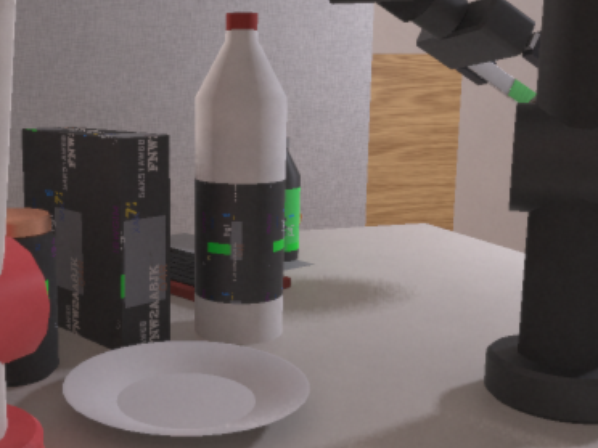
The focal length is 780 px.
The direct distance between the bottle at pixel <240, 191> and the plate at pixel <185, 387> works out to 8 inches.
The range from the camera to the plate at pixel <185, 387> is 25 inches.
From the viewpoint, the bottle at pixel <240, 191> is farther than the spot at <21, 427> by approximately 10 inches.
